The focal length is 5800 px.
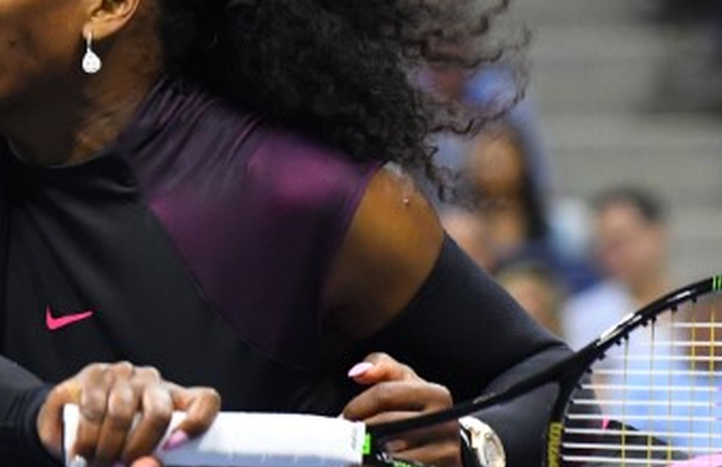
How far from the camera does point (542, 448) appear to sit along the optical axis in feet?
21.5

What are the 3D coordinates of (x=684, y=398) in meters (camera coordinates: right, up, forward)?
(0.43, -0.22, 7.70)

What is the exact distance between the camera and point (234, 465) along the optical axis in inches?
224

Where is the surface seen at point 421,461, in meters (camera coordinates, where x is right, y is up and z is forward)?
(0.06, -0.24, 6.17)

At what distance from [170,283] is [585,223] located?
39.1 ft

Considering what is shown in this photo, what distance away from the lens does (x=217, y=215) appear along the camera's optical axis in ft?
20.7

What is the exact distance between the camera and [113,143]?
6.42m

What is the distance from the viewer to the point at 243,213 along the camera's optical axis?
632 centimetres

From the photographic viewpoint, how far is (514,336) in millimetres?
6609

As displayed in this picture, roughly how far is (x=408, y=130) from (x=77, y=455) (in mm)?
1189

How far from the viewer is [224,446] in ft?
18.5

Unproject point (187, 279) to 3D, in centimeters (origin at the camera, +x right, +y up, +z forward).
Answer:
(-19, -5, 631)

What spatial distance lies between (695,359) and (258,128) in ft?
2.42

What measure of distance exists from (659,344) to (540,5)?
14.6 m

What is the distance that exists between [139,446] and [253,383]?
899mm

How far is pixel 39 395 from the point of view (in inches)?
222

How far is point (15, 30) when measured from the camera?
6.27m

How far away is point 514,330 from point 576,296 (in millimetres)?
9498
